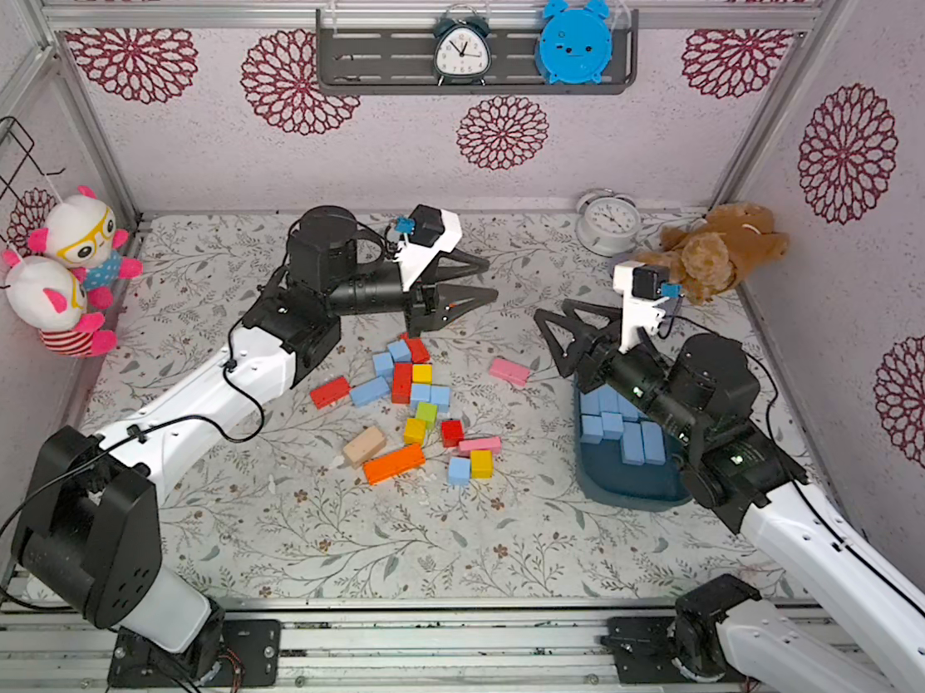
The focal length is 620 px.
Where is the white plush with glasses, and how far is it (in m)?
(81, 231), 0.954 m
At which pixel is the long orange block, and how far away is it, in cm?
(389, 466), 90.7 cm
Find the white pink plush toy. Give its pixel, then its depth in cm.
(45, 294), 84.2 cm
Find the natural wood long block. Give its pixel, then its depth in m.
(365, 446), 0.906 m
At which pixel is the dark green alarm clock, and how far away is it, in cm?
(462, 52), 92.0 cm
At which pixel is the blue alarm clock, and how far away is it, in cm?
(574, 46), 91.7 cm
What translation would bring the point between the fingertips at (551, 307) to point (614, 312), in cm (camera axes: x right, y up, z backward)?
6.5, -0.4, 2.7
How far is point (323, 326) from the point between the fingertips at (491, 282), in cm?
20.1
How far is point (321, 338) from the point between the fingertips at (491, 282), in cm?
20.7
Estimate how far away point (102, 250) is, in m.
0.989
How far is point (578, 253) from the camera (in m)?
1.183
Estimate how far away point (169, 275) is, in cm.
114.6
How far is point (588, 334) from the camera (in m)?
0.643
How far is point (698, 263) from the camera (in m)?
0.971
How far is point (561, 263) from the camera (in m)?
1.166
